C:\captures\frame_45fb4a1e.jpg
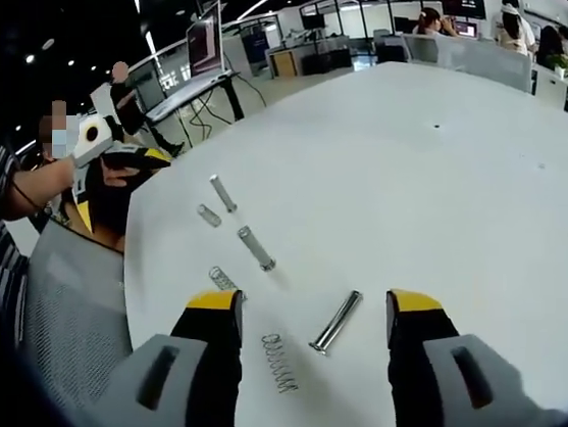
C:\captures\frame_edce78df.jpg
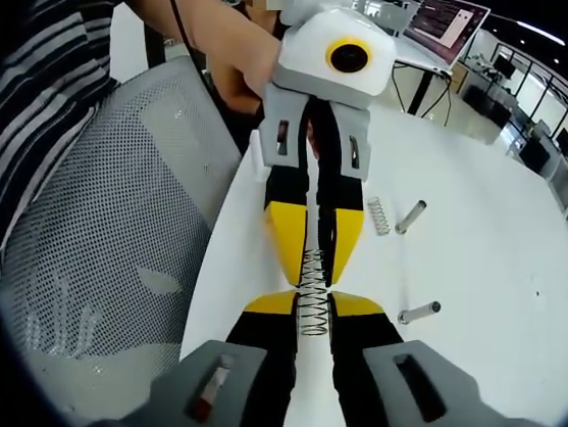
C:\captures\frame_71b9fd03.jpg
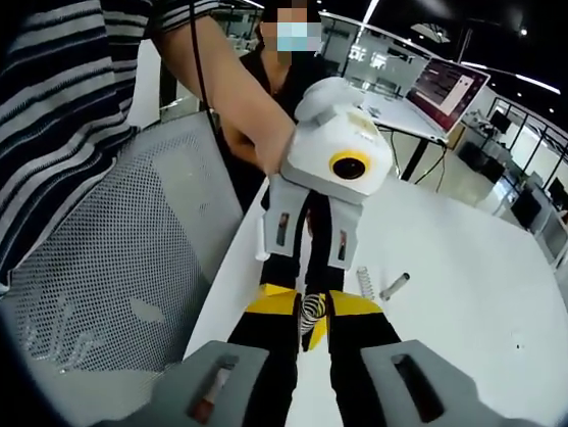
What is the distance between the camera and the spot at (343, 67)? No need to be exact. 406 centimetres
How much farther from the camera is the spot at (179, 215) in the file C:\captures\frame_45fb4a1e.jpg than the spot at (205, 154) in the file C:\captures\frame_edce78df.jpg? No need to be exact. 9 centimetres
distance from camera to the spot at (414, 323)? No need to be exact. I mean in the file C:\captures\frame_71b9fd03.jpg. 24 centimetres
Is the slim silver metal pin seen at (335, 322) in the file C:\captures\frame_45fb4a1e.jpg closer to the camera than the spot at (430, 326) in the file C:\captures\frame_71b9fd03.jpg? yep
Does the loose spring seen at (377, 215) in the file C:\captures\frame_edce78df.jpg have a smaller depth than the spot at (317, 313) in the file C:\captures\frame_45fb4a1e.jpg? nope
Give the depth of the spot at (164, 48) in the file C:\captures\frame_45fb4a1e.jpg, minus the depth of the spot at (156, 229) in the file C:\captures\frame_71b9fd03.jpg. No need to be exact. 316 centimetres
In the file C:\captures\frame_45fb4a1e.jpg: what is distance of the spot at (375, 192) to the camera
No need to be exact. 24 centimetres
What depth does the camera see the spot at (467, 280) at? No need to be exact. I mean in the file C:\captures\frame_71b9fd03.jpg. 31 centimetres
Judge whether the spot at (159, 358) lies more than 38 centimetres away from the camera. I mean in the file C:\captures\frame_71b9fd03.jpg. nope
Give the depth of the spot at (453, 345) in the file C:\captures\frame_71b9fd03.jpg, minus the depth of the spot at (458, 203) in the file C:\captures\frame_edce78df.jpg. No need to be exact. -8 centimetres
